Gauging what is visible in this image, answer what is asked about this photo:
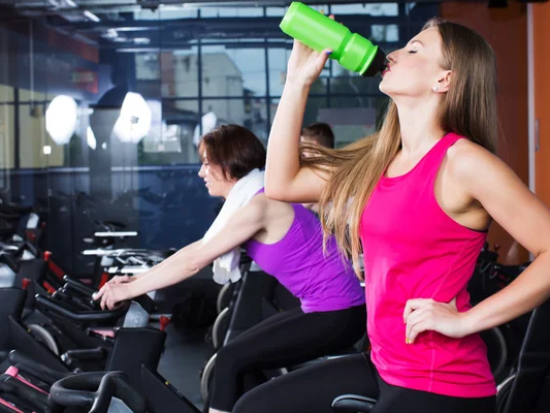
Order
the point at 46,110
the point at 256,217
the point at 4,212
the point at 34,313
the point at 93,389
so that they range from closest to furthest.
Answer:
the point at 93,389 < the point at 256,217 < the point at 34,313 < the point at 4,212 < the point at 46,110

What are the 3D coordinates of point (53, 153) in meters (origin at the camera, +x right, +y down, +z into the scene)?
(-2.41, -0.58, 8.20)

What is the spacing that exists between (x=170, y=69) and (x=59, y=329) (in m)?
4.24

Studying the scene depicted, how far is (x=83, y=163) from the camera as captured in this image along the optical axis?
8.25m

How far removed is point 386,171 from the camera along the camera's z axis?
158 centimetres

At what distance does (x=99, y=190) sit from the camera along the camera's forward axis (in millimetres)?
8280

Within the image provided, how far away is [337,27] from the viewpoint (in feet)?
5.10

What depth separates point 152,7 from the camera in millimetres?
7933

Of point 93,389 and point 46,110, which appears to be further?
point 46,110

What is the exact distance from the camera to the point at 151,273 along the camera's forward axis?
8.25ft

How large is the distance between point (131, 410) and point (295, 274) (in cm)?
142

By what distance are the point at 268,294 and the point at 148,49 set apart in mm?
4594

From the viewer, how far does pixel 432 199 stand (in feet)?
4.53

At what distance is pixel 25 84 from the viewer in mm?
7881

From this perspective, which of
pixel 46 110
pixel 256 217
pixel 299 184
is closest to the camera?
pixel 299 184

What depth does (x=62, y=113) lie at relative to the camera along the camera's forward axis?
8186mm

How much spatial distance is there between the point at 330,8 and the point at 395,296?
6.93m

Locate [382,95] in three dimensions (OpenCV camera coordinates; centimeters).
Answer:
(112, -116, 791)

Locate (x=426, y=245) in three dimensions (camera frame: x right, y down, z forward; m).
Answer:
(0.28, 0.07, 1.38)

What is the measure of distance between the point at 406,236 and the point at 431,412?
0.33 meters

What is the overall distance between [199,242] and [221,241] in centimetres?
10
